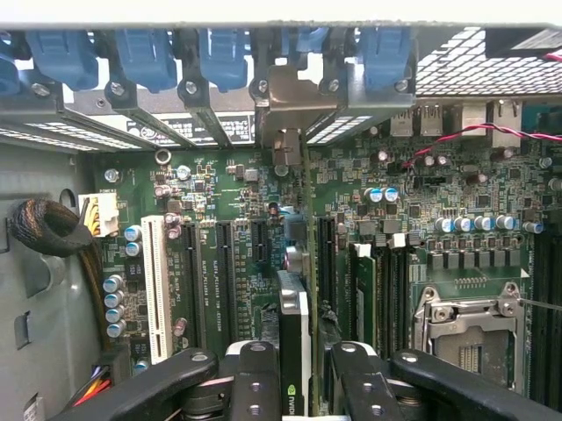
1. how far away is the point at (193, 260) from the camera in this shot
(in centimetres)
Approx. 20.5 cm
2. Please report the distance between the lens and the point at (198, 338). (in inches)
Approx. 8.4 in
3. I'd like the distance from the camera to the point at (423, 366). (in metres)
Approx. 0.095 m
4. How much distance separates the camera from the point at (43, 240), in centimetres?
Approx. 14.2 cm
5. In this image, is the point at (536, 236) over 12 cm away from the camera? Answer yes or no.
Yes
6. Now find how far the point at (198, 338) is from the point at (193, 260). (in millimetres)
Approx. 50 mm
